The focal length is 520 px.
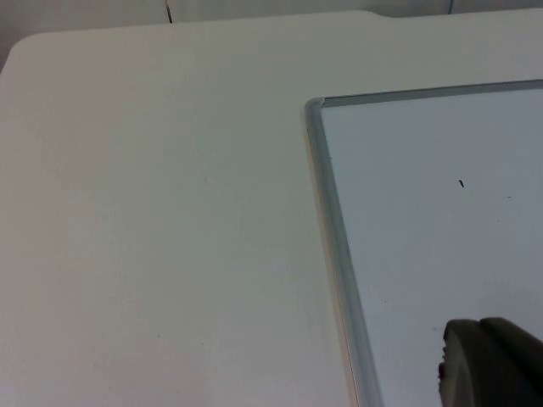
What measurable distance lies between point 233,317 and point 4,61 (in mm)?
544

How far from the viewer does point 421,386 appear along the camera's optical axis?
385 millimetres

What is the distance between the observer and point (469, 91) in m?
0.61

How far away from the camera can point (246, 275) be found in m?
0.45

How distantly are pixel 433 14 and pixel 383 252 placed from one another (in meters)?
0.48

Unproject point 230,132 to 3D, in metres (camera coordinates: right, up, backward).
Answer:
(-0.049, 0.089, -0.575)

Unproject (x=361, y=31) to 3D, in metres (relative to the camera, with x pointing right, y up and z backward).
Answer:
(0.117, 0.244, -0.706)

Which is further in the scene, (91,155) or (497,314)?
(91,155)

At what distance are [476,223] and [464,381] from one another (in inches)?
16.06

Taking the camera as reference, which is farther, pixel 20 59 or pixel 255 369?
pixel 20 59

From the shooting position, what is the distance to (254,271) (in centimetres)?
45.5

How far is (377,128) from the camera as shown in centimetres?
57.3

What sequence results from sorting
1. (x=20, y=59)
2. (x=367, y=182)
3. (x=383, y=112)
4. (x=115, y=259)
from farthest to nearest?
(x=20, y=59) > (x=383, y=112) > (x=367, y=182) > (x=115, y=259)

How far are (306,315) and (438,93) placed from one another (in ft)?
1.08

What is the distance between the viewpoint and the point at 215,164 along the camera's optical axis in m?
0.54

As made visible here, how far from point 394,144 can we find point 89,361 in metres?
0.36

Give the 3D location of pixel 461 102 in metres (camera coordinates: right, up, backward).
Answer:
(0.213, 0.126, -0.599)

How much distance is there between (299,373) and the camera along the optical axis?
39.4 cm

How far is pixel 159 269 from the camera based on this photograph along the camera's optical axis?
0.46 meters

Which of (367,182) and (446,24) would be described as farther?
(446,24)

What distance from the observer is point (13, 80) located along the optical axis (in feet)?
2.10

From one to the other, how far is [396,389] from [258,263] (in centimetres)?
15.4

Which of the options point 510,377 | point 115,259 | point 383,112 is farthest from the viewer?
point 383,112
